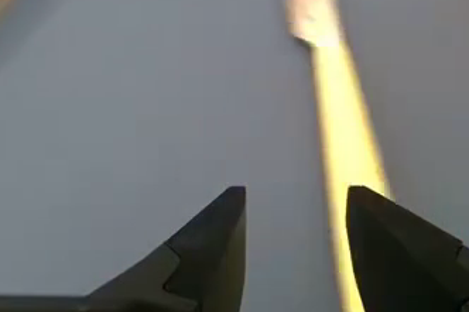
<question>What's the straight-line gap from fingertip to the pale yellow-handled utensil near (353, 168)? I need it in centimetres.</question>
<answer>roughly 5.2 centimeters</answer>
